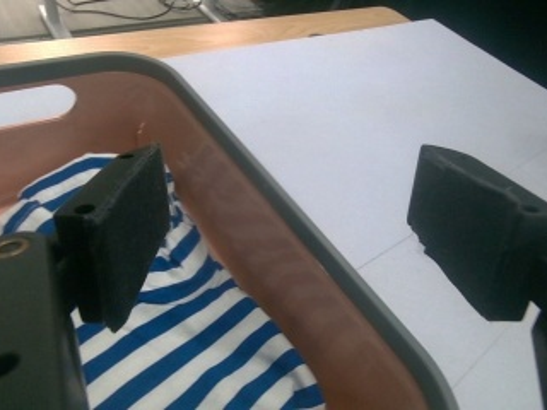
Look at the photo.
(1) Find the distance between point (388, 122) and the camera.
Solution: 408 mm.
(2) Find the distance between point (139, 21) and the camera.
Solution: 1783 mm.
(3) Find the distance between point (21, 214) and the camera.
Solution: 197 mm.
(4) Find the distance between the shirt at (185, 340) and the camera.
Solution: 186 mm.
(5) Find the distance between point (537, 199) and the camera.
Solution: 78 mm.
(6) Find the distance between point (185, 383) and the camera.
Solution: 170 mm.
